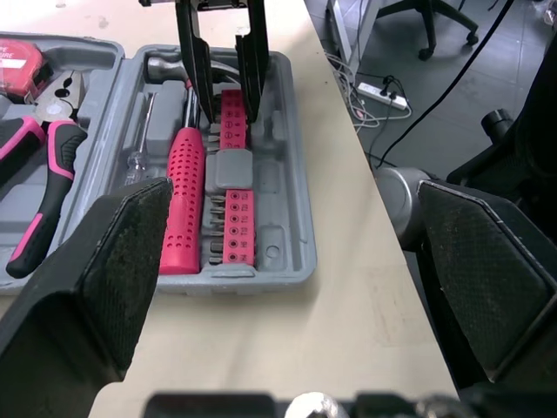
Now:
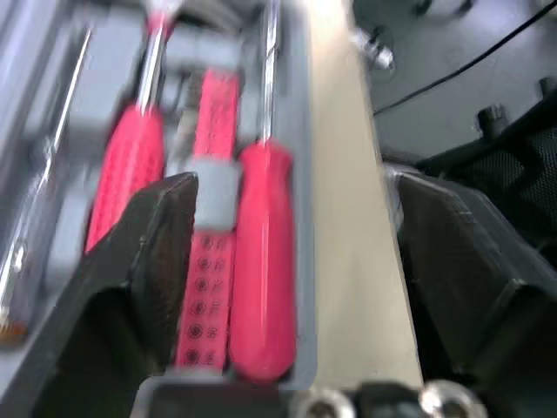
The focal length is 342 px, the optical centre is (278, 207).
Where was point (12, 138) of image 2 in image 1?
[117, 153]
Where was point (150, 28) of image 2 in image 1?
[188, 87]
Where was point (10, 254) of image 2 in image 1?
hidden
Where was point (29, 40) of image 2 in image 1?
[121, 105]
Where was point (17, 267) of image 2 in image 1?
hidden
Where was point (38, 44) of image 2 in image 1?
[126, 106]
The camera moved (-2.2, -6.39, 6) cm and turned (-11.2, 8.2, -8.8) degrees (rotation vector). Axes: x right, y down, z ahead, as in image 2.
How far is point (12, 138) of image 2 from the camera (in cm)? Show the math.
Match in image 1: (117, 153)
Lens distortion: small
Corrected for the turn = (117, 153) rotated by (11.2, -8.2, 8.8) degrees = (57, 41)
Disparity in y = 41 − 138 = -97 px
Pixels from centre = 41 − 207 = -166 px
Depth = (focal length × move down − pixels from centre × move ahead) ÷ disparity = (342 × (-6.39) − (-166) × 6) ÷ (-97) = (-2185.38 − (-996)) ÷ (-97) = -1189.38 ÷ (-97) = 12.3 cm
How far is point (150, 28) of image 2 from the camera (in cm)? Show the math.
Match in image 1: (188, 87)
Lens distortion: small
Corrected for the turn = (188, 87) rotated by (11.2, -8.2, 8.8) degrees = (149, -22)
Disparity in y = -22 − 28 = -50 px
Pixels from centre = -22 − 207 = -229 px
Depth = (focal length × move down − pixels from centre × move ahead) ÷ disparity = (342 × (-6.39) − (-229) × 6) ÷ (-50) = (-2185.38 − (-1374)) ÷ (-50) = -811.38 ÷ (-50) = 16.2 cm
